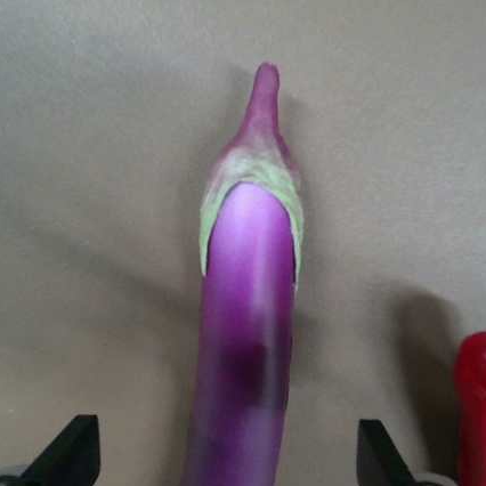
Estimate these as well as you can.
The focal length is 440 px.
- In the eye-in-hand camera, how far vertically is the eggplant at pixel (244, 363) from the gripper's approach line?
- 35 mm up.
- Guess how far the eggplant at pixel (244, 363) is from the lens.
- 146 mm.
